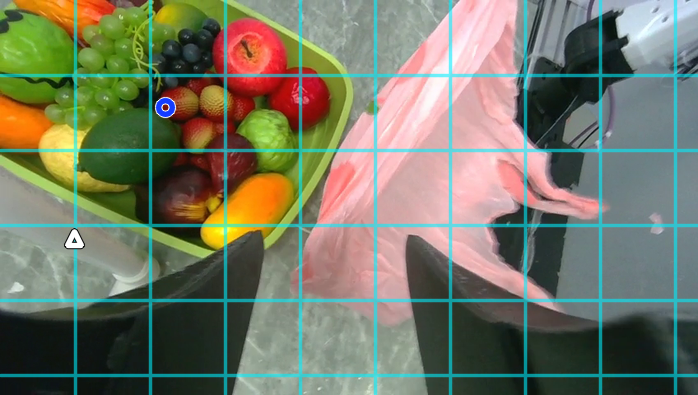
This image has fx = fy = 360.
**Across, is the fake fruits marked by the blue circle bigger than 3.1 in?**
nope

